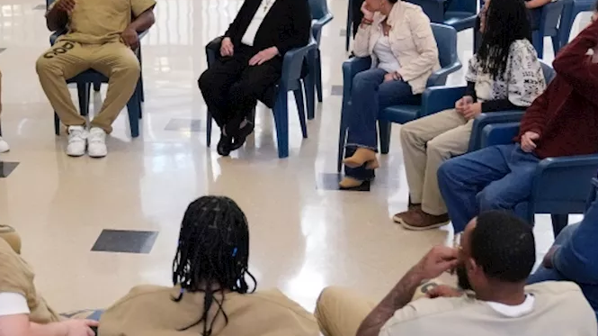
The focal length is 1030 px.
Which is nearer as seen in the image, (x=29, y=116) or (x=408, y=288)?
(x=408, y=288)

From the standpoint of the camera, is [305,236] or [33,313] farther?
[305,236]

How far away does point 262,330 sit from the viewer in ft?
6.85

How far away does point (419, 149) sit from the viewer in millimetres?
4266

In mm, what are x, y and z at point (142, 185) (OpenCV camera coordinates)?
(-726, 80, 4752)

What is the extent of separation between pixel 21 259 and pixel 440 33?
9.92ft

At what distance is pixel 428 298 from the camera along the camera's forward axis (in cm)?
217

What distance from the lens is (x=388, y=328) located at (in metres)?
2.12

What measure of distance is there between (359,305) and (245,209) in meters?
2.03

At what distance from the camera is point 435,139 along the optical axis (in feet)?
13.6

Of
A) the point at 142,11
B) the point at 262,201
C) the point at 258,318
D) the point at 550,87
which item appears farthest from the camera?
the point at 142,11

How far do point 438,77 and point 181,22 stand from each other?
4.27m

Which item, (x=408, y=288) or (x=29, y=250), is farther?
(x=29, y=250)

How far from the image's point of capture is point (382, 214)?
4.45 metres

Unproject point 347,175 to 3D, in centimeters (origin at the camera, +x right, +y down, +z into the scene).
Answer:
(22, 3, 477)

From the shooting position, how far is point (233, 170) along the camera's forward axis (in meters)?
4.97

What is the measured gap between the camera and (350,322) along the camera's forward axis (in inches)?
97.5

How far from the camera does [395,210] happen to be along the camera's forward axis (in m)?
4.51

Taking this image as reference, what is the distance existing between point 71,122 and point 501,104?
2251 mm

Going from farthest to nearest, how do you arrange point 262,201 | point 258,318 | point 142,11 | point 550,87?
point 142,11 → point 262,201 → point 550,87 → point 258,318

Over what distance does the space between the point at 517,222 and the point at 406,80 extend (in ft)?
8.65

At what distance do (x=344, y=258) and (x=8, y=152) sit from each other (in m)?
2.08

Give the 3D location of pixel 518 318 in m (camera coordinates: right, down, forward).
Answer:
(0.44, 0.30, 2.11)
